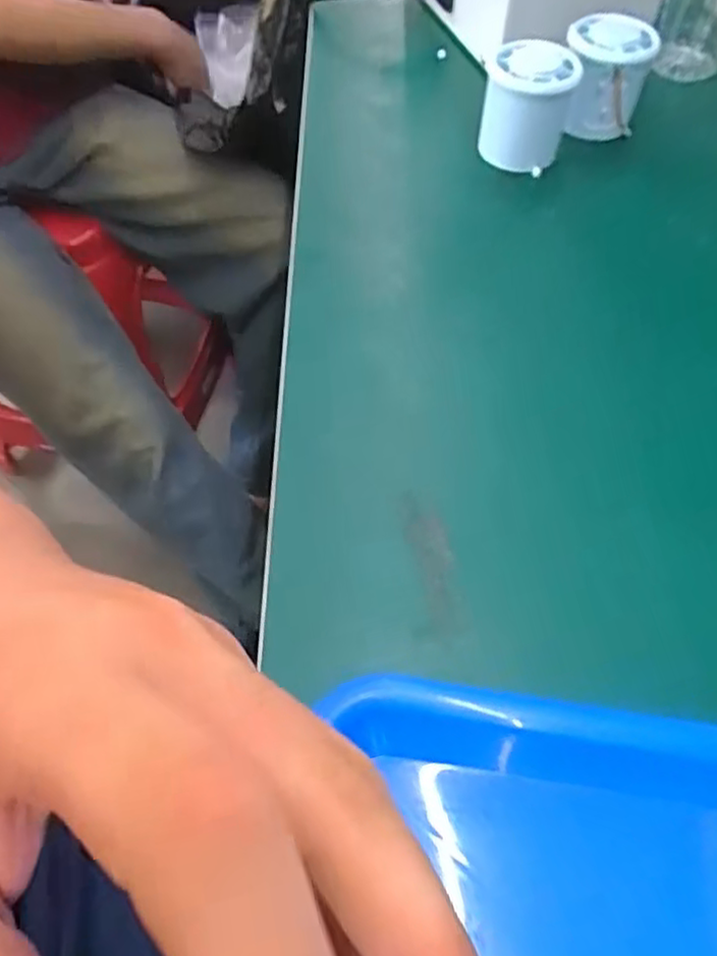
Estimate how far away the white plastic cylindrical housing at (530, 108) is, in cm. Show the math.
Edge pixels: (544, 40), (502, 170)
True span ≈ 8.8 cm
Span in pixels = sqrt((544 - 502)^2 + (170 - 40)^2) = 137 px
Focal length ≈ 690 px
Distance from the camera = focal length * true span / span in pixels = 690 * 8.8 / 137 = 44.3 cm
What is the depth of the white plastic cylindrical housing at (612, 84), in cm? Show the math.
Edge pixels: (612, 12), (612, 140)
True span ≈ 8.5 cm
Span in pixels = 140 - 12 = 128 px
Distance from the camera = focal length * true span / span in pixels = 690 * 8.5 / 128 = 45.8 cm
